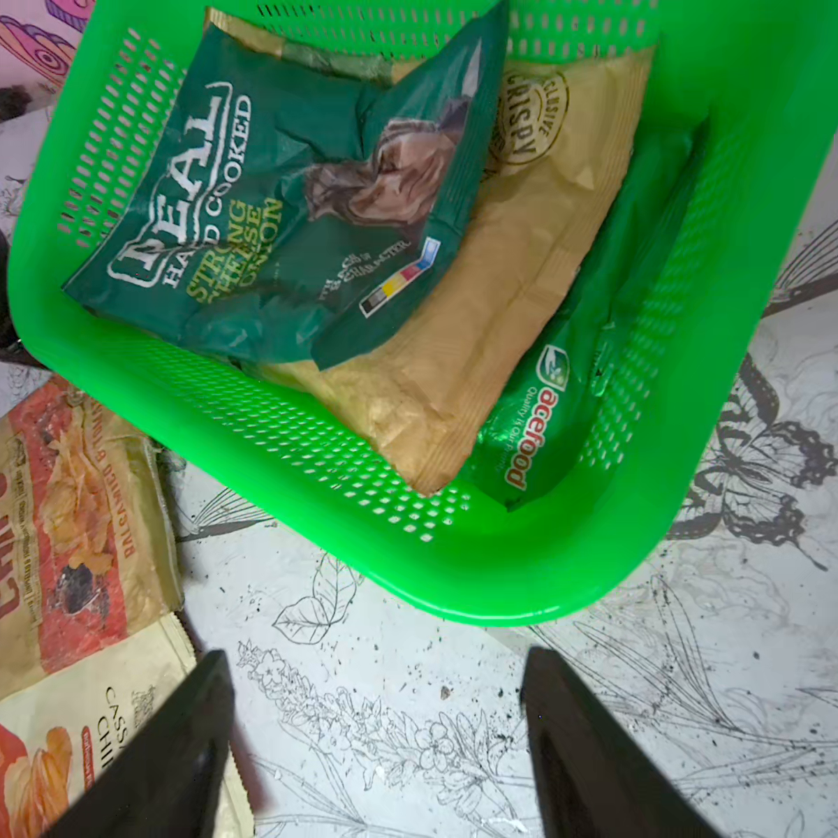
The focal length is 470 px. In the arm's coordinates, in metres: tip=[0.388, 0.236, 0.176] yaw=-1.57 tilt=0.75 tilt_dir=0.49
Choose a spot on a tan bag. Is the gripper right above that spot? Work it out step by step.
Tan bag: pixel (483, 327)
Going straight down, the gripper lands at: (465, 612)
Offset right in the picture ≈ 0.002 m
Offset up in the picture ≈ 0.103 m
Picture right, in the arm's axes = (cos(yaw), sin(yaw)) = (cos(-1.57), sin(-1.57)) = (0.001, -1.000)
Picture up, in the arm's axes = (-sin(yaw), cos(yaw)) = (1.000, 0.001)
Move = offset right × picture right + offset up × picture up = 0.002 × (0.001, -1.000) + 0.103 × (1.000, 0.001) = (0.103, -0.002) m
Target = tip + move = (0.388, 0.236) + (0.103, -0.002) = (0.491, 0.234) m
Distance to move = √(0.103² + (-0.002)²) = 0.103 m
Lined up (within 0.02 m)? 0.103 ≥ 0.02, so no
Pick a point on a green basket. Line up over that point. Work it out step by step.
Green basket: pixel (483, 595)
Going straight down, the gripper lands at: (465, 612)
Offset right in the picture ≈ 0.006 m
Offset up in the picture ≈ 0.005 m
Picture right, in the arm's axes = (cos(yaw), sin(yaw)) = (cos(-1.57), sin(-1.57)) = (0.001, -1.000)
Picture up, in the arm's axes = (-sin(yaw), cos(yaw)) = (1.000, 0.001)
Move = offset right × picture right + offset up × picture up = 0.006 × (0.001, -1.000) + 0.005 × (1.000, 0.001) = (0.005, -0.006) m
Target = tip + move = (0.388, 0.236) + (0.005, -0.006) = (0.393, 0.230) m
Distance to move = √(0.005² + (-0.006)²) = 0.008 m
Lined up to begin with (within 0.02 m)? 0.008 < 0.02, so yes
